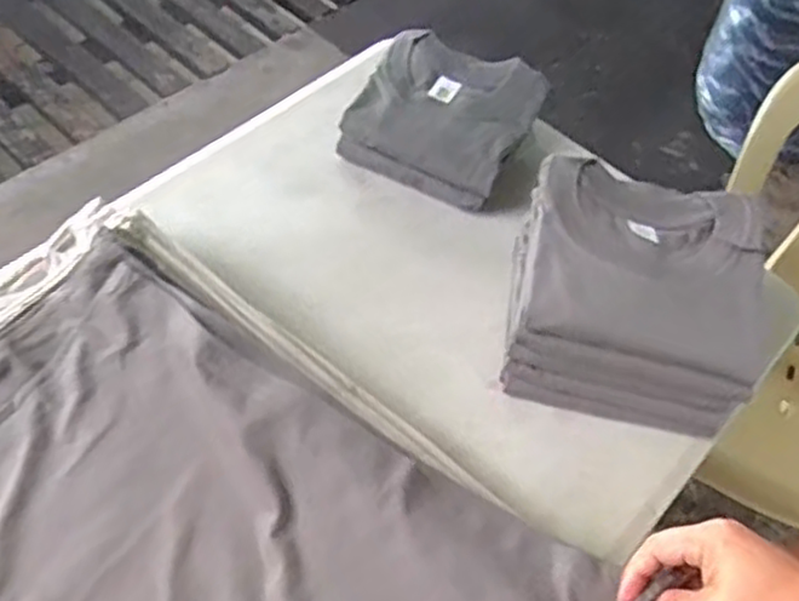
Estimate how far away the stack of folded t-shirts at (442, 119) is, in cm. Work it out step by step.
Opposite edges: (369, 77), (522, 141)
Actual span ≈ 18.5 cm
Apparent span = √((522 − 369)² + (141 − 77)²) = 166 px
Focal length ≈ 760 px
Depth = focal length × actual span / apparent span = 760 × 18.5 / 166 = 84.7 cm
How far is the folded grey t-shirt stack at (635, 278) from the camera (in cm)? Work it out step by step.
Opposite edges: (513, 272), (770, 330)
Actual span ≈ 23.8 cm
Apparent span = √((770 − 513)² + (330 − 272)²) = 263 px
Depth = focal length × actual span / apparent span = 760 × 23.8 / 263 = 68.8 cm
